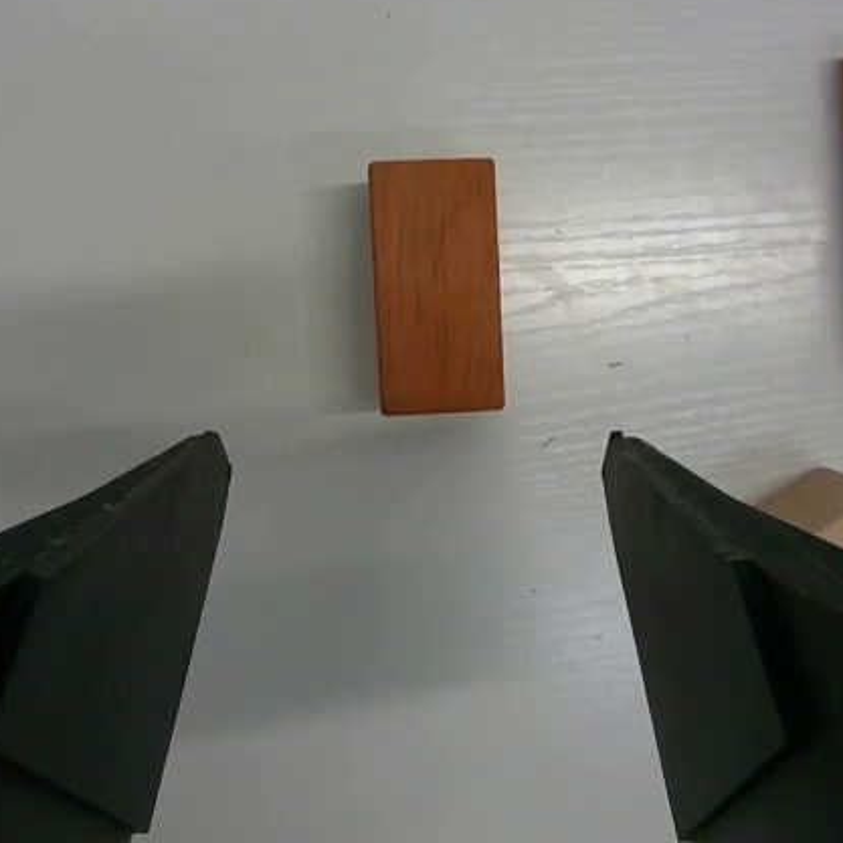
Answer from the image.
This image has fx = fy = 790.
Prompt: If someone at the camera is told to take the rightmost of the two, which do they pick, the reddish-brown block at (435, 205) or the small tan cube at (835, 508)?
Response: the small tan cube

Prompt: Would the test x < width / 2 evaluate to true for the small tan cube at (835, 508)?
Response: no

